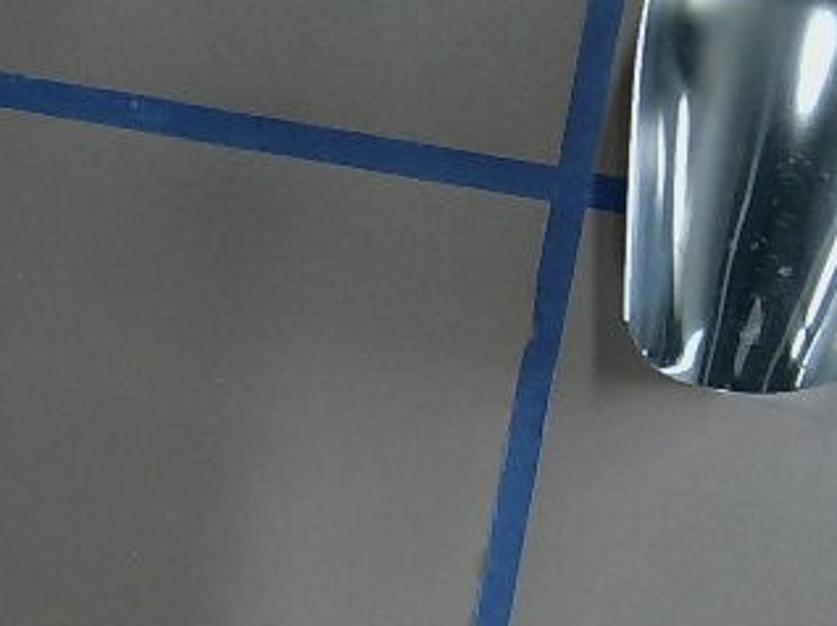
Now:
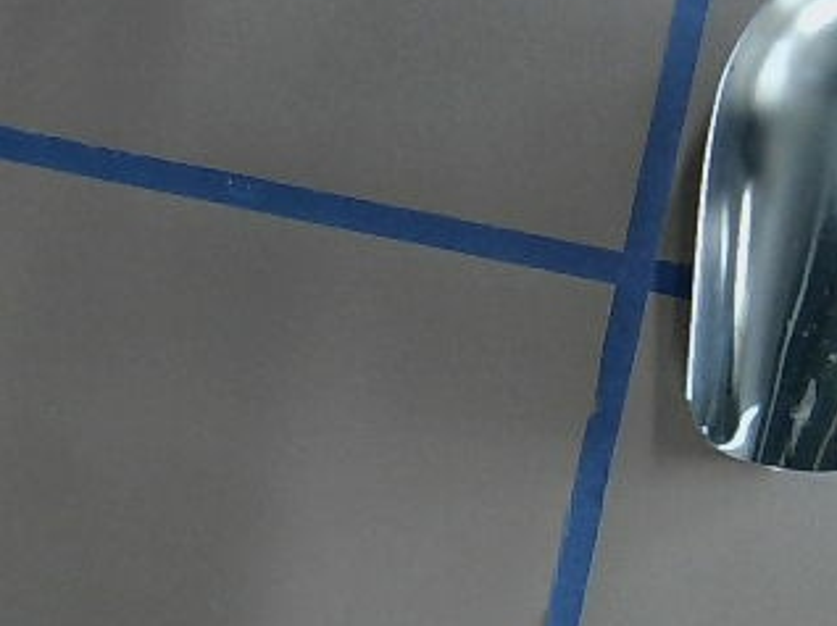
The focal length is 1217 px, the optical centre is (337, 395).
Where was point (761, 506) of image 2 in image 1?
[710, 432]
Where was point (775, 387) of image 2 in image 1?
[720, 306]
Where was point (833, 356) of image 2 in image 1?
[783, 270]
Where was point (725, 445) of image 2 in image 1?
[669, 369]
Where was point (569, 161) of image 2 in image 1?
[499, 71]
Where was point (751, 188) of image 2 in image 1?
[688, 92]
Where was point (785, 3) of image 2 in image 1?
out of view
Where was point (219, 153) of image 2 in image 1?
[124, 74]
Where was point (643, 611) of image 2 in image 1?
[588, 547]
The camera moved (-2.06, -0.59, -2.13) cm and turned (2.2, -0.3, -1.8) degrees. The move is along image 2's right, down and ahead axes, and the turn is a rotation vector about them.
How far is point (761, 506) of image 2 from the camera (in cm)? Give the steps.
In image 1: (710, 432)
Lens distortion: small
Without the rotation = (710, 432) rotated by (-2.2, 0.3, 1.8) degrees = (716, 491)
Disparity in x = 716 - 761 = -45 px
Pixels from centre = 716 - 337 = 379 px
Depth = (focal length · move right - pixels from centre · move ahead) / disparity = (1217 · (-2.06) - 379 · (-2.13)) / (-45) = (-2507.02 - (-807.27)) / (-45) = -1699.75 / (-45) = 37.8 cm
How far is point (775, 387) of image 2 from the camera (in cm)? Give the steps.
In image 1: (720, 306)
Lens distortion: small
Without the rotation = (720, 306) rotated by (-2.2, 0.3, 1.8) degrees = (728, 365)
Disparity in x = 728 - 775 = -47 px
Pixels from centre = 728 - 337 = 391 px
Depth = (focal length · move right - pixels from centre · move ahead) / disparity = (1217 · (-2.06) - 391 · (-2.13)) / (-47) = (-2507.02 - (-832.83)) / (-47) = -1674.19 / (-47) = 35.6 cm
